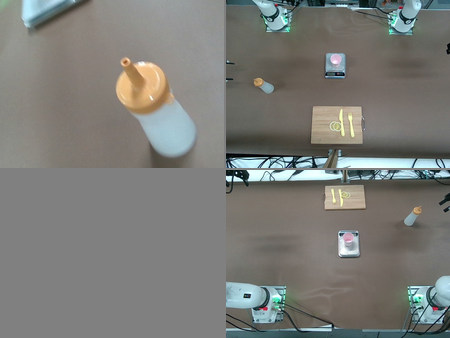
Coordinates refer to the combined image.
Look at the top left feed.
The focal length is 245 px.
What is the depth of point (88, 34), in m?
0.563
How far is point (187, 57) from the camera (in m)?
0.422
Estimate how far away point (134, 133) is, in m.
0.403
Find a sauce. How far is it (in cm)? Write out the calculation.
Pixel: (156, 110)
Endpoints: (136, 118), (171, 93)
Size in the image = √((171 − 136)² + (118 − 93)²) = 43 px
Physical size ≈ 4.6 cm
Distance from the camera = focal length × physical size / size in the image = 245 × 4.6 / 43 = 26.2 cm
